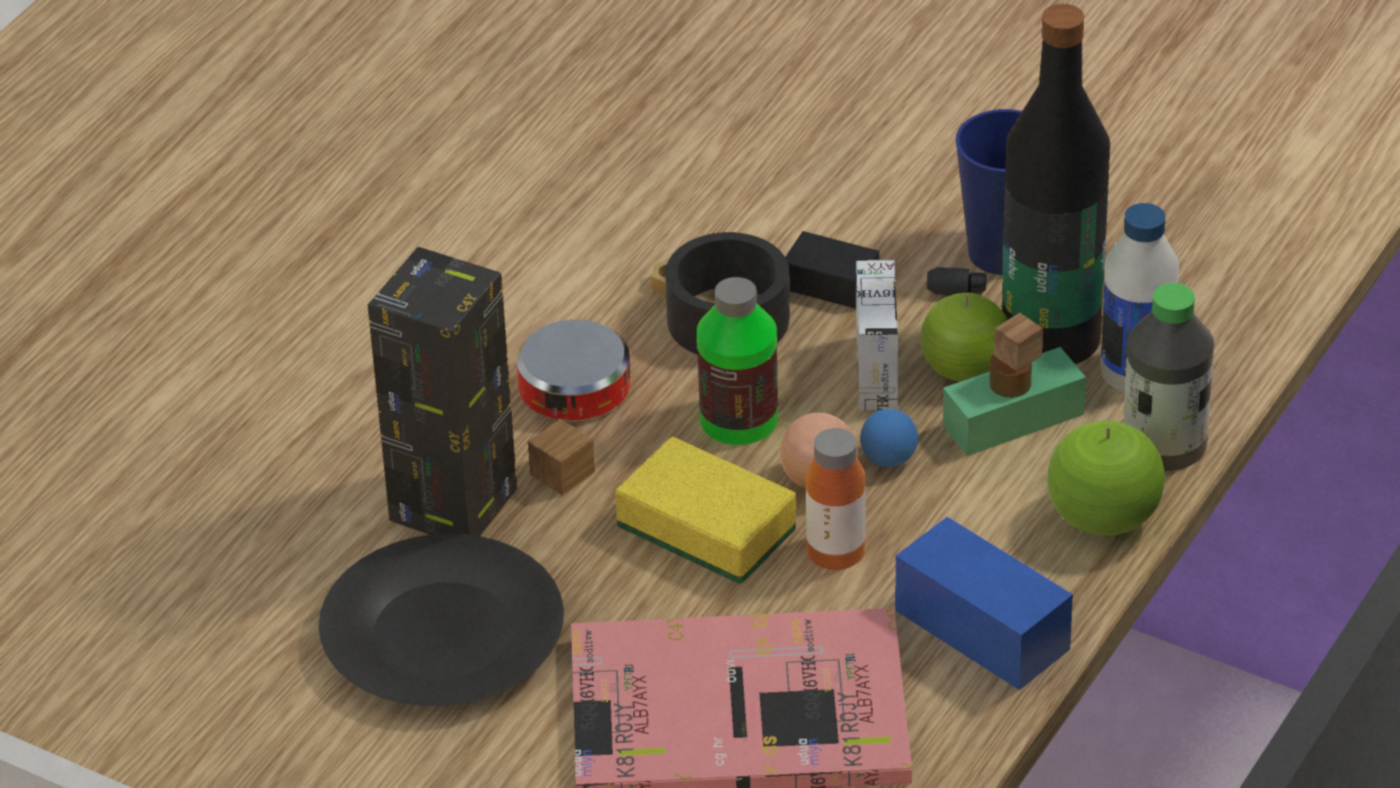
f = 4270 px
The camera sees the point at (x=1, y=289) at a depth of 3.3 m.
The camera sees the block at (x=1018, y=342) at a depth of 3.1 m.
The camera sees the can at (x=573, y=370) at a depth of 3.2 m.
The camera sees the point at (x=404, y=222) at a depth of 3.4 m.
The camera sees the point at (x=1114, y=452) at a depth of 3.0 m.
